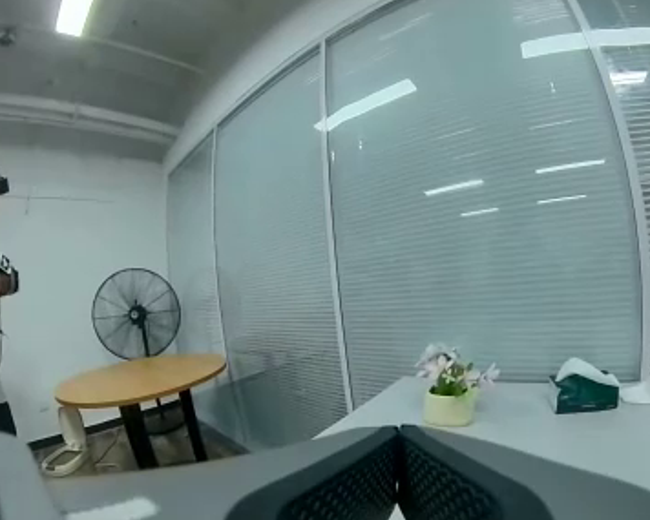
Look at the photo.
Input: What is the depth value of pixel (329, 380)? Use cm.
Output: 115.2
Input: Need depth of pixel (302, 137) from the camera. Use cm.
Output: 127.0
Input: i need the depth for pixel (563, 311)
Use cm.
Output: 55.3
